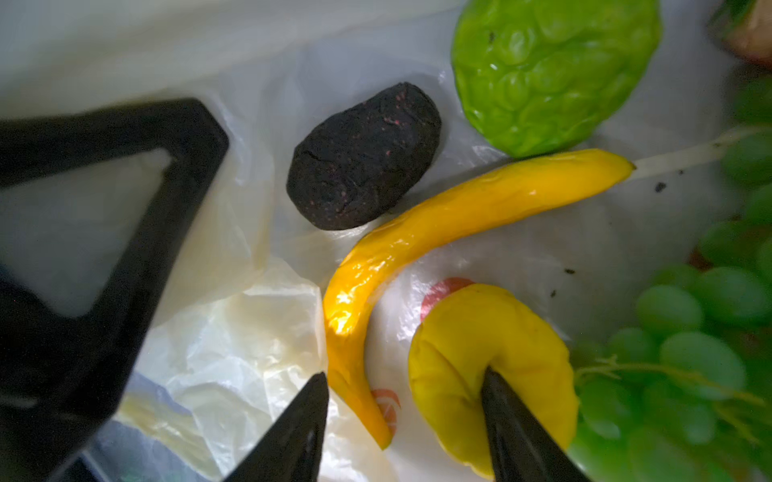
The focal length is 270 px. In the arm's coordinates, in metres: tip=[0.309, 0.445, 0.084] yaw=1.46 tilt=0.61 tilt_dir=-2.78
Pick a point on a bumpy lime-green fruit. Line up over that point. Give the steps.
Bumpy lime-green fruit: pixel (551, 61)
Where the gripper would land: (405, 379)
Gap right in the picture ~ 0.053 m
Gap up in the picture ~ 0.105 m
Picture right, in the arm's axes = (cos(yaw), sin(yaw)) = (cos(1.46), sin(1.46)) = (0.111, 0.994)
Picture up, in the arm's axes = (-sin(yaw), cos(yaw)) = (-0.994, 0.111)
Move = gap right * picture right + gap up * picture up = 0.053 * (0.111, 0.994) + 0.105 * (-0.994, 0.111) = (-0.098, 0.064) m
New position = tip + move = (0.309, 0.445) + (-0.098, 0.064) = (0.211, 0.509) m
Length of the move = sqrt((-0.098)**2 + 0.064**2) = 0.117 m
Already lined up (within 0.02 m)? 0.117 >= 0.02, so no
